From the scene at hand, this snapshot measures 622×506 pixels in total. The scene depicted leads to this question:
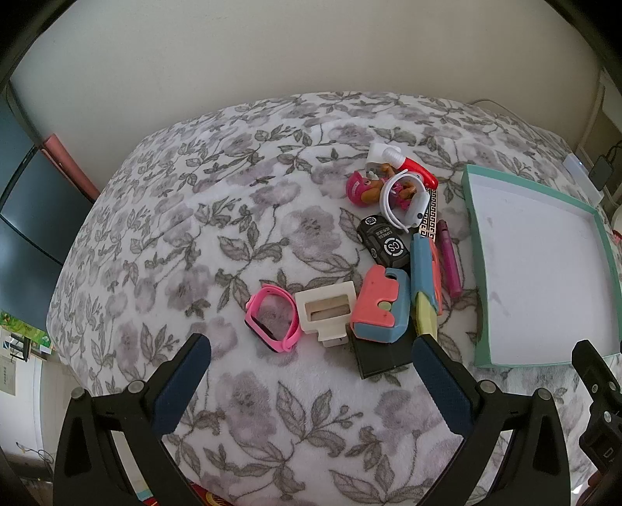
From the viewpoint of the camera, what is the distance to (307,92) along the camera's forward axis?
458 mm

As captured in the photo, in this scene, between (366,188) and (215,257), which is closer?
(366,188)

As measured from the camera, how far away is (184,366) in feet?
0.260

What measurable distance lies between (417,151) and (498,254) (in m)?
0.187

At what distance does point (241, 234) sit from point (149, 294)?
0.159 meters

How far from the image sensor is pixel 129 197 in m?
0.420

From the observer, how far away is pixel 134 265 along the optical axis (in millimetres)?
310

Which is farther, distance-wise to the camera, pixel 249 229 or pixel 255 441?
pixel 249 229

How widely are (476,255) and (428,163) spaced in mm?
154

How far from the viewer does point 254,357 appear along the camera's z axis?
0.215 meters

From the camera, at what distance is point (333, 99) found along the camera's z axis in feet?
1.324

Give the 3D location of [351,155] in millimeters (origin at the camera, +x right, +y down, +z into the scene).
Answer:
(60, -160, 312)

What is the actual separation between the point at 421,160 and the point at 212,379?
377mm

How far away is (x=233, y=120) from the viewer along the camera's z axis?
0.448m

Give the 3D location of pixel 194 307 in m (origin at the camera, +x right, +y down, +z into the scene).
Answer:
(-0.134, 0.047, 0.252)

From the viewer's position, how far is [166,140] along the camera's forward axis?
511mm

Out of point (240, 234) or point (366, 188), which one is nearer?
point (366, 188)
